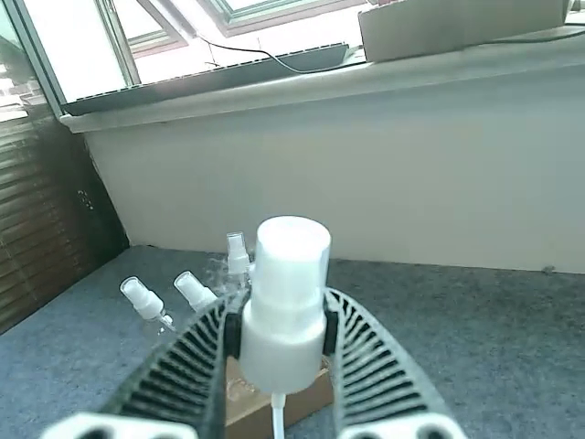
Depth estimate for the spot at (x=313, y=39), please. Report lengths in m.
0.852
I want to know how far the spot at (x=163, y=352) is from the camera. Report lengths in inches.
3.7
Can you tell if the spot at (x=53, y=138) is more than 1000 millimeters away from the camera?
No
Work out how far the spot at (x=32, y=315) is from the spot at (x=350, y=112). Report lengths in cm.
59.4
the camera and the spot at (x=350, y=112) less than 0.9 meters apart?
Yes
